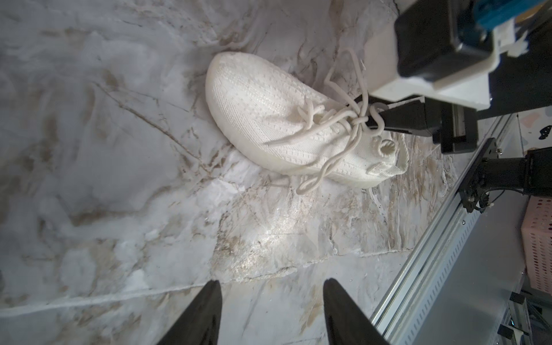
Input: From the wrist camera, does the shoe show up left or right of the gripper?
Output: right
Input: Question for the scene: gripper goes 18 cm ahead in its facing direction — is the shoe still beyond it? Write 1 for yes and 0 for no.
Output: 0
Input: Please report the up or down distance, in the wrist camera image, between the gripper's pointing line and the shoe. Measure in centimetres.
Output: up: 4
